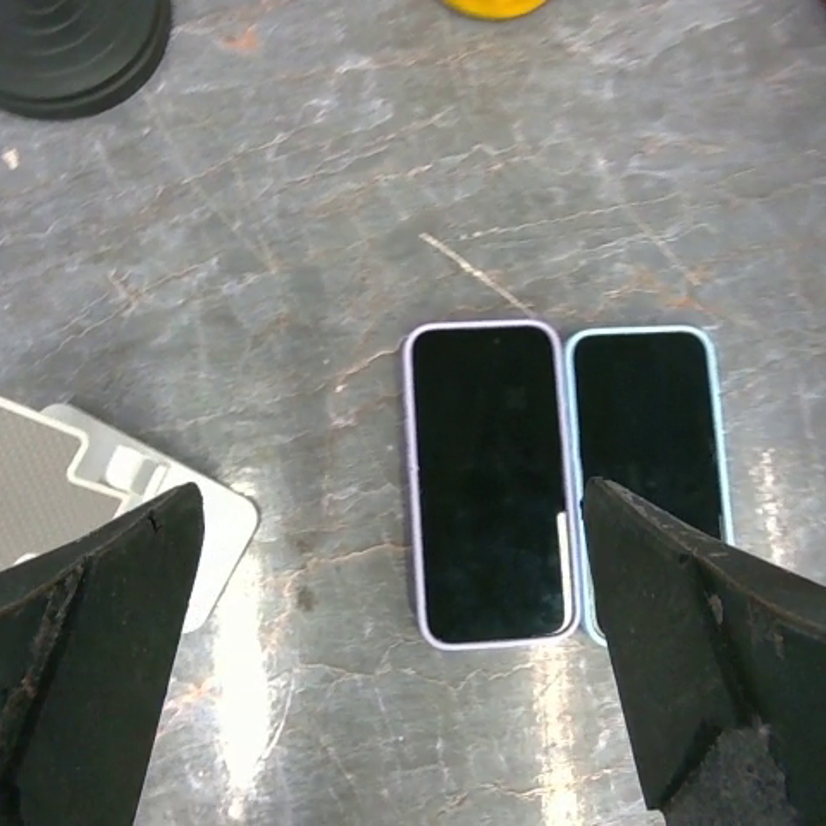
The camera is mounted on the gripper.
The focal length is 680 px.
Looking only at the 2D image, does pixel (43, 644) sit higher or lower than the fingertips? lower
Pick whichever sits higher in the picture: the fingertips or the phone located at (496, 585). the fingertips
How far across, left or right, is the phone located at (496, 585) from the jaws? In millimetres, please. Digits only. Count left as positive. -46
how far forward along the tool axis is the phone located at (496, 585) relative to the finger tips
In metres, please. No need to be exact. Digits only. 0.06
